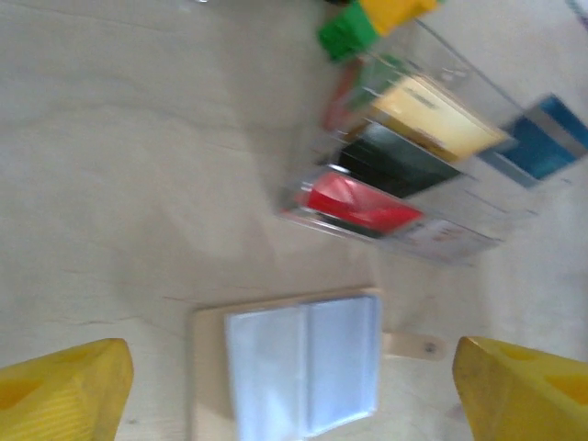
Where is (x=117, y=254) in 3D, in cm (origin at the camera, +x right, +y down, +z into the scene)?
(-9.4, 1.8, 19.6)

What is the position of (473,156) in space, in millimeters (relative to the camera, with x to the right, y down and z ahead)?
(127, -45, 246)

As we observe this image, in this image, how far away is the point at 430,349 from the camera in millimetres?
308

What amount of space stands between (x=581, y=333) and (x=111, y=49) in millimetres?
679

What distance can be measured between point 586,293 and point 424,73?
0.552 m

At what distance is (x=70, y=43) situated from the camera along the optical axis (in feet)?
0.598

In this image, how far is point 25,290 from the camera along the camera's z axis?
17.5 cm

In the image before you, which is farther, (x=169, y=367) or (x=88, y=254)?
(x=169, y=367)

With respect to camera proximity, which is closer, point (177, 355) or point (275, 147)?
point (177, 355)

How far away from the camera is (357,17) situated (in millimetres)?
242

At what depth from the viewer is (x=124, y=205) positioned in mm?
198

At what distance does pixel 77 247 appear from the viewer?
0.186m

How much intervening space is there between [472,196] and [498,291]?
0.120 meters

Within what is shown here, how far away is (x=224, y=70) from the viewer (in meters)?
0.226

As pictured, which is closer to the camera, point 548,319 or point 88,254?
point 88,254

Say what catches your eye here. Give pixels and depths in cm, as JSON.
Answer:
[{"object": "tan card", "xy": [436, 115], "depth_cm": 20.1}, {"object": "black card", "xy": [400, 161], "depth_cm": 22.6}, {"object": "blue card", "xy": [542, 148], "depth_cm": 25.3}, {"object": "card holder", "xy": [303, 367], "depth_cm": 25.4}, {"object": "red card", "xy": [358, 204], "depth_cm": 23.9}]

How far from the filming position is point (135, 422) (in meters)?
0.203

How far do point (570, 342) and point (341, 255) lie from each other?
0.453m
